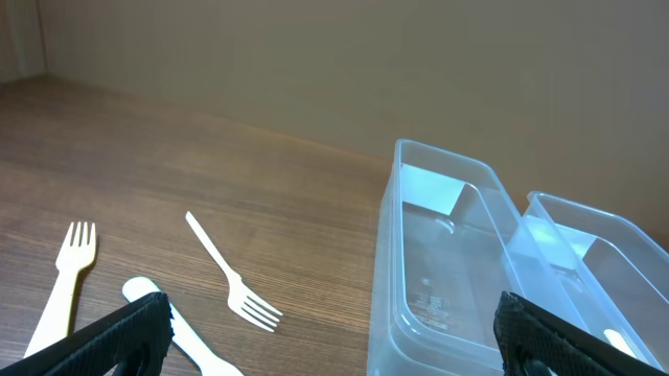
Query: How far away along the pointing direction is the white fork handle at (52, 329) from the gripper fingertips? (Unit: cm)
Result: 9.3 cm
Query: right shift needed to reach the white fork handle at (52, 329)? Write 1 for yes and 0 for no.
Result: 0
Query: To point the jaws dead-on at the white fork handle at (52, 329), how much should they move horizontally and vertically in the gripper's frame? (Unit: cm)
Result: left: 19.3 cm, down: 11.6 cm
